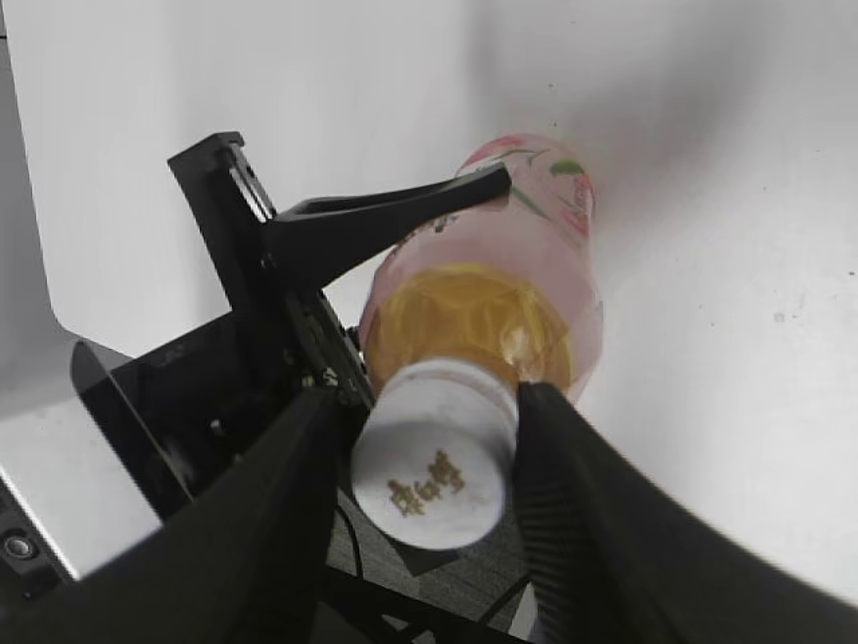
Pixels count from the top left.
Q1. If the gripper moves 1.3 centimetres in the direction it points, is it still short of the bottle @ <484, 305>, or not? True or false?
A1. True

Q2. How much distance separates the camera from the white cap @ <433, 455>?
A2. Approximately 11.3 centimetres

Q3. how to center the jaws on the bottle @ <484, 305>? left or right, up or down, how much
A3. Right by 1.3 centimetres, up by 1.2 centimetres

